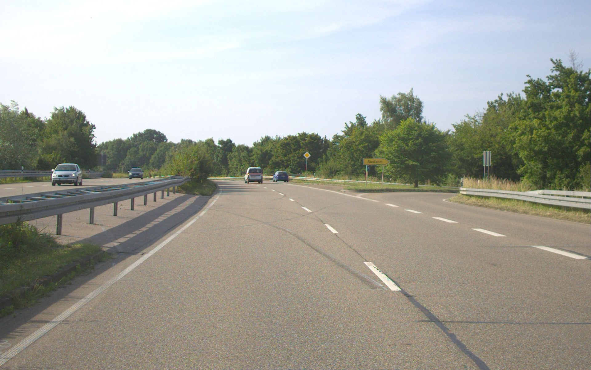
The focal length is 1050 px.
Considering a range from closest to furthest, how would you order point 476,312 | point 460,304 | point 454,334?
1. point 454,334
2. point 476,312
3. point 460,304

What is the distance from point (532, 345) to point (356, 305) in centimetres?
276

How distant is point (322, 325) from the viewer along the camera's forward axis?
1024cm

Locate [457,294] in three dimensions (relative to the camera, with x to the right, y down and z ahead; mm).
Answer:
(1977, 1361, 12743)

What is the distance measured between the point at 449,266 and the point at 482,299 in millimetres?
4048

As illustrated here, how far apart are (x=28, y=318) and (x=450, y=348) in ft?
14.2

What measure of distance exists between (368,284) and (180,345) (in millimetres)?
5255

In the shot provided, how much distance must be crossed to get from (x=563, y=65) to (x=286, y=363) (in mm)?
60855

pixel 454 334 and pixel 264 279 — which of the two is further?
pixel 264 279

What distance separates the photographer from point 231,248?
1968 centimetres

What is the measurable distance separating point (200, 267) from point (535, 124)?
47.9 m

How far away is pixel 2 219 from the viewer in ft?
49.2

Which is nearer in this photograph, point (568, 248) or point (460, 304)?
point (460, 304)

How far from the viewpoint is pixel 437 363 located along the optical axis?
8.23 m

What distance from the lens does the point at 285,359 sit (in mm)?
8471

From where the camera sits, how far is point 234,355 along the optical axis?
8.62m

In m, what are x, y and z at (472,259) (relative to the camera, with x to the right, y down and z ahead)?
(2.98, 1.29, 17.59)

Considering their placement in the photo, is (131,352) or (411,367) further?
(131,352)

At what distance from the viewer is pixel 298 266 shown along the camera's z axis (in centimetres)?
1627

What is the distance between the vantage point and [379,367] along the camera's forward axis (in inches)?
319

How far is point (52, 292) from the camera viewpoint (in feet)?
40.8

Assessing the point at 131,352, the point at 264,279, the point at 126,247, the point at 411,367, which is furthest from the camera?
the point at 126,247

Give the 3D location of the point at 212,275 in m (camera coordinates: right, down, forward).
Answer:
(-1.15, 1.31, 14.85)
